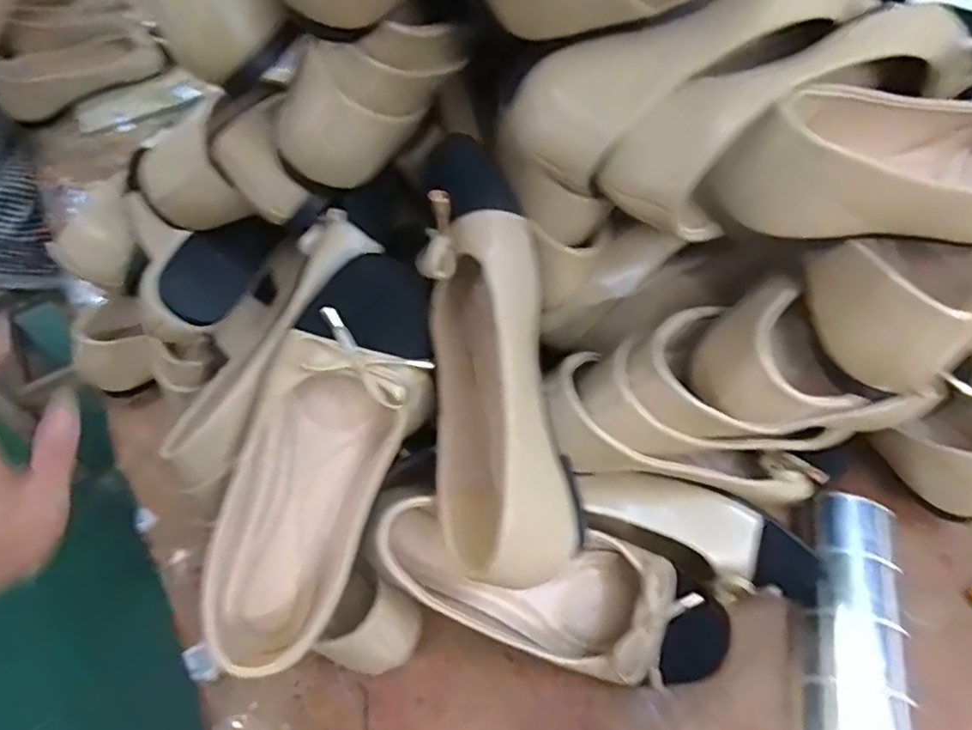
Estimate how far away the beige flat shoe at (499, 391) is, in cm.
35.0
